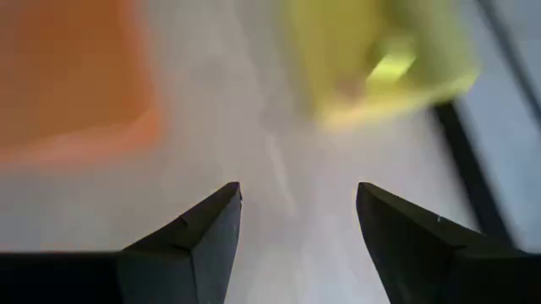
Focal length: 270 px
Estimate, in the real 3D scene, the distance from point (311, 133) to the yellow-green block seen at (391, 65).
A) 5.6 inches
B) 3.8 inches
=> B
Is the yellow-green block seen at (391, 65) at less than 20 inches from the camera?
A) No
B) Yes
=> B
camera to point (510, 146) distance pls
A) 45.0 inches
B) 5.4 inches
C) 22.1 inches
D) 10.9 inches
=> D
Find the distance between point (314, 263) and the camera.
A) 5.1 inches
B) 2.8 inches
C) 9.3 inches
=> C
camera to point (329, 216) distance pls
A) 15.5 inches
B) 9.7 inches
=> B
